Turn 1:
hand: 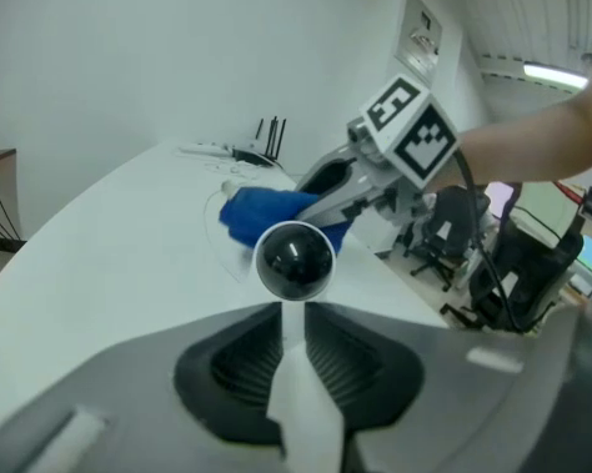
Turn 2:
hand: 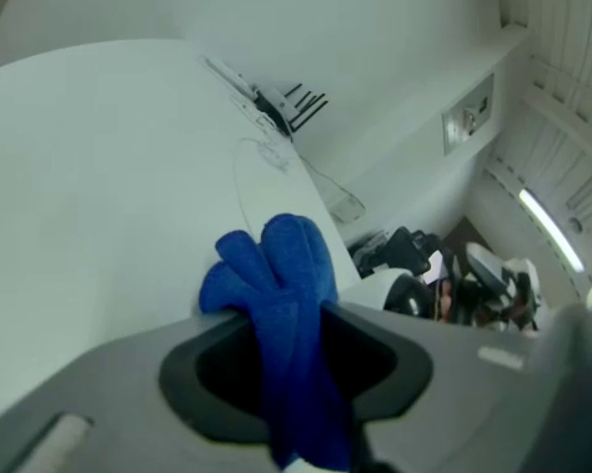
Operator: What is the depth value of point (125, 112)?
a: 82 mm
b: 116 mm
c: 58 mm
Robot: b
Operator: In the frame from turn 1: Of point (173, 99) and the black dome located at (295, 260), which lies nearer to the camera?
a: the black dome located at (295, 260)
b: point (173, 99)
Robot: a
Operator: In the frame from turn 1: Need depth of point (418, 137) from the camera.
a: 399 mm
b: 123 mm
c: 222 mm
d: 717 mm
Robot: b
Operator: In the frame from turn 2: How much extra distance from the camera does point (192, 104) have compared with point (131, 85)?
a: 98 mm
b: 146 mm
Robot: a
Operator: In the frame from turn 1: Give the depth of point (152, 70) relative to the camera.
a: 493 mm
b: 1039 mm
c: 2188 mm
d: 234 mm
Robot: a
